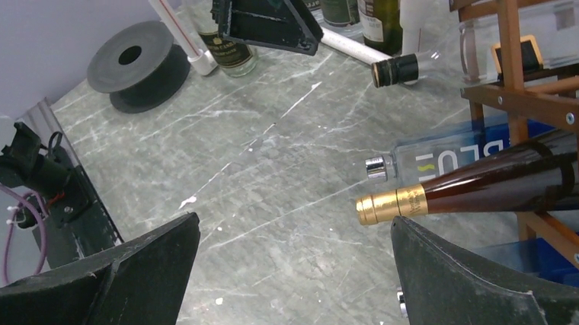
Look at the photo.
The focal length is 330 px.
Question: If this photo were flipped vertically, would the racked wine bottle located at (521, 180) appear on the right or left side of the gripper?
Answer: Right

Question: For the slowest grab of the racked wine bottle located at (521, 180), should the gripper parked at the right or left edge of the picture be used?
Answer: Left

